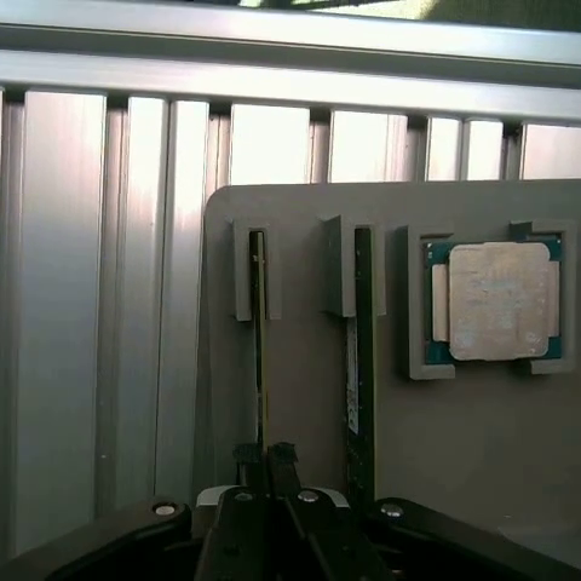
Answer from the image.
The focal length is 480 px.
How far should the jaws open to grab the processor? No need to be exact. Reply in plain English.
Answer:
Side to side, the width of the processor is about 5 cm.
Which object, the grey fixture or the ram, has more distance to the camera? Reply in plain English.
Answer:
Comparing the ram and the grey fixture, the more distant object is the grey fixture.
